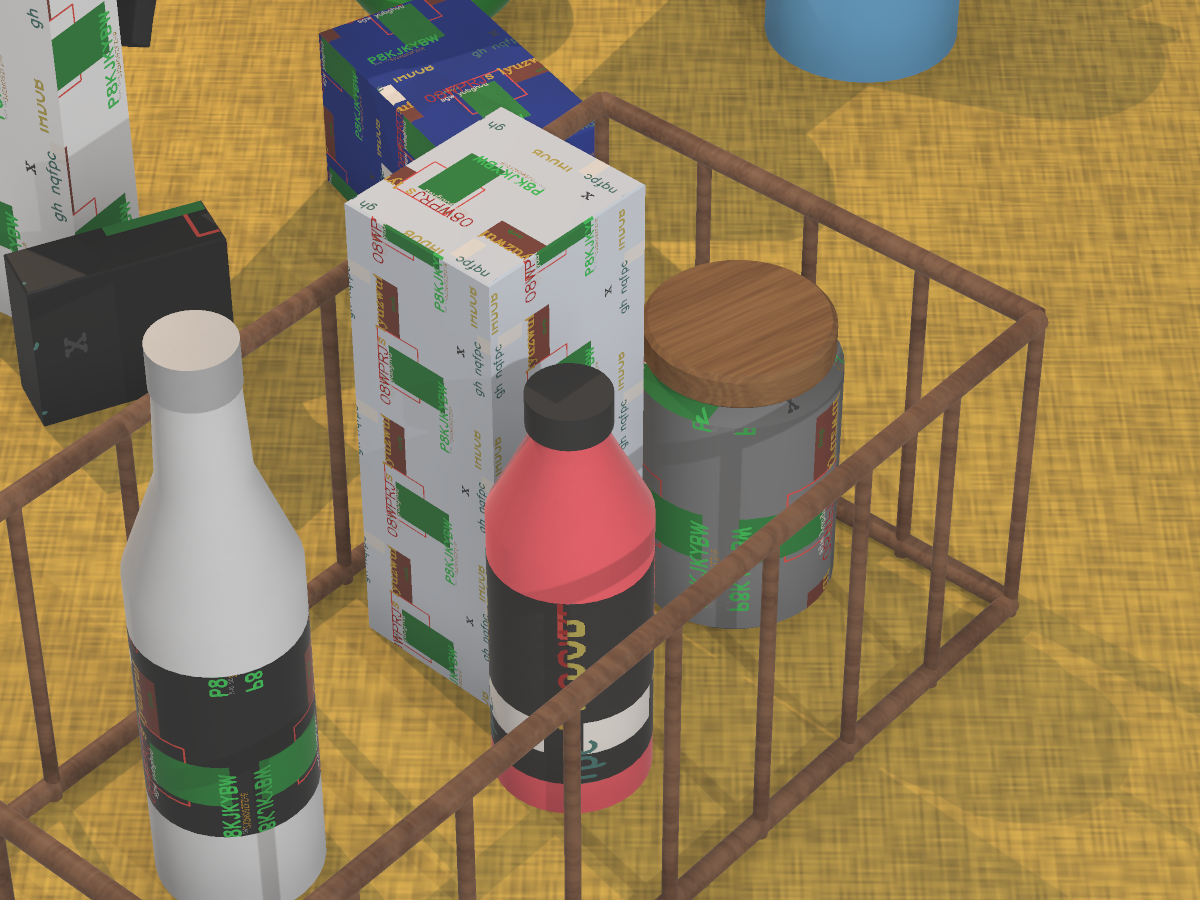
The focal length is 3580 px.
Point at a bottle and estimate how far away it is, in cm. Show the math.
Position in the image: (219, 638)
Edge pixels: (125, 614), (307, 599)
Size in the image = √((307 - 125)² + (614 - 599)²) = 183 px
Actual size ≈ 5.9 cm
Distance = focal length · actual size / size in the image = 3580 · 5.9 / 183 = 115.4 cm
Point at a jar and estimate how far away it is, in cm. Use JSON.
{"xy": [740, 428], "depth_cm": 126.9}
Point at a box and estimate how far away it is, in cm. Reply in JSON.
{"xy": [462, 347], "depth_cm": 120.5}
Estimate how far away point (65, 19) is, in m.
1.368
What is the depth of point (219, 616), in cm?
114.2
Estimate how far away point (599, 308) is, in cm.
123.3
